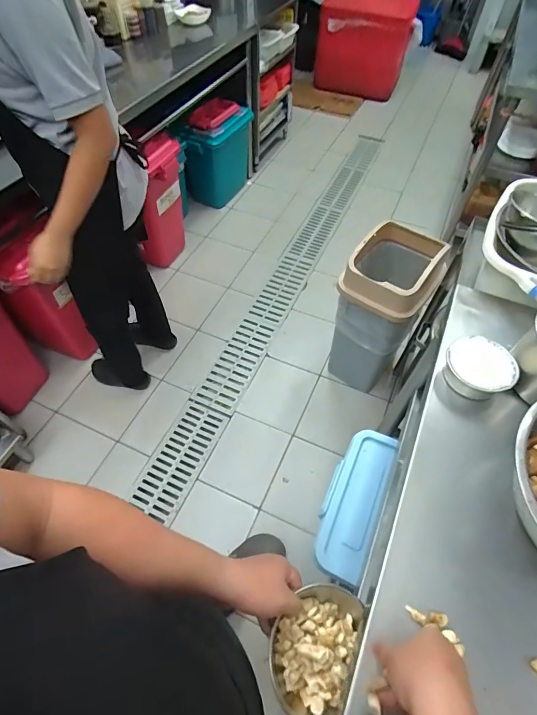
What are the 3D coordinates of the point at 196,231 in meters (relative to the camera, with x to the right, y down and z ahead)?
(-0.496, -0.870, 2.664)

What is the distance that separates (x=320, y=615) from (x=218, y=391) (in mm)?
1338

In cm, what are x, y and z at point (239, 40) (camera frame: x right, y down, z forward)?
(-15.8, -171.4, 208.3)

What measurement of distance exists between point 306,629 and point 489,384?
0.481 metres

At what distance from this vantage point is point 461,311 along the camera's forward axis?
0.806 metres

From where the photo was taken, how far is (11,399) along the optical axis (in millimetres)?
1633

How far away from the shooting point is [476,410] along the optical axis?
0.696m

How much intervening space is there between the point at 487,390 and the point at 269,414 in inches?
46.29

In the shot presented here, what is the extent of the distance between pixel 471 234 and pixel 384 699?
3.816ft

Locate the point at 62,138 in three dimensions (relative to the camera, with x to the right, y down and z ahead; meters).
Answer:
(-0.488, -0.519, 0.914)

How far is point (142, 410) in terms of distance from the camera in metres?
1.754

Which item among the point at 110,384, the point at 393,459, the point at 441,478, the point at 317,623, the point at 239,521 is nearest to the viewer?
the point at 317,623

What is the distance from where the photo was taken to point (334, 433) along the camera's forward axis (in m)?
1.656

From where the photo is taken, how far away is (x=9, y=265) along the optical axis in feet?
4.419

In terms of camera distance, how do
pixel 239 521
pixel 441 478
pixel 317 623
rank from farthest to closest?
pixel 239 521
pixel 441 478
pixel 317 623

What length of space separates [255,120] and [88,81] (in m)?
1.926

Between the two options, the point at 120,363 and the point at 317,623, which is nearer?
the point at 317,623

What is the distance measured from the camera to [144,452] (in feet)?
5.392

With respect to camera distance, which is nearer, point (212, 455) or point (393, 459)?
point (393, 459)

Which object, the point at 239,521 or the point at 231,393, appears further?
the point at 231,393

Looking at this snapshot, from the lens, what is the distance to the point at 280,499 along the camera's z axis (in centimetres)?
151.8

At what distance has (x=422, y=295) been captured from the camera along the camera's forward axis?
130.3cm

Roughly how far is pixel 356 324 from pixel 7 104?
1.196 metres
